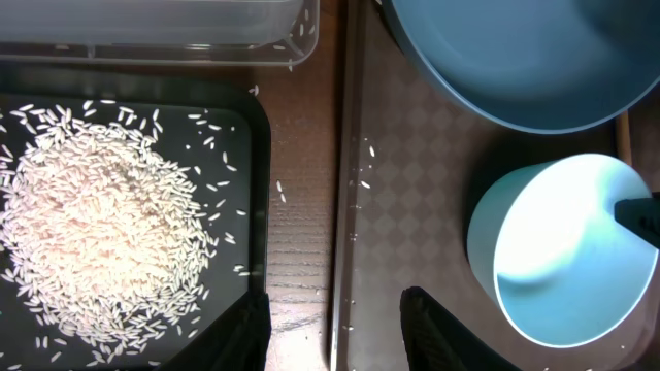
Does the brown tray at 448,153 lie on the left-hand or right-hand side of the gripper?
right
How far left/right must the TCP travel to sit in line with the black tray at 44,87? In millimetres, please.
left by 149
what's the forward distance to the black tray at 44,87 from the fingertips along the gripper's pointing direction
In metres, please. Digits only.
0.106
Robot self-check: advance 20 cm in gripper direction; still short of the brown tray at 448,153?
no
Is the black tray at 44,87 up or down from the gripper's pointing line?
up
